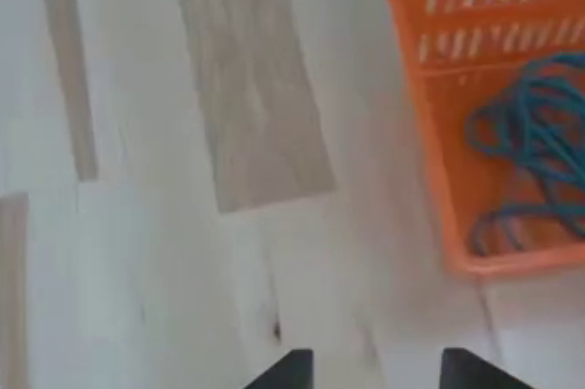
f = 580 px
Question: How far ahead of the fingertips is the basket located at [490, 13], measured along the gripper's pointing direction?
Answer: Close to 0.140 meters.

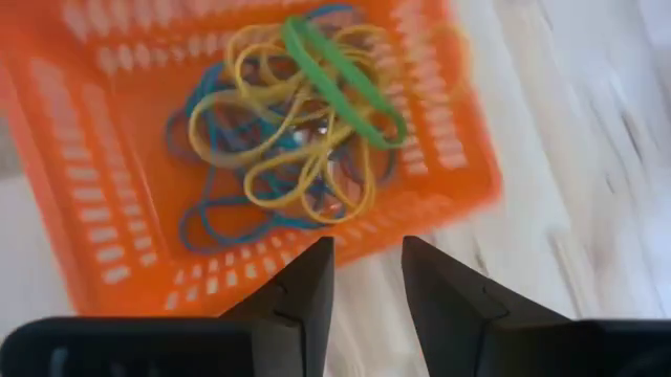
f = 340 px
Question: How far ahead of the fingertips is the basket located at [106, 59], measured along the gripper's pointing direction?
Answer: Close to 0.068 meters.

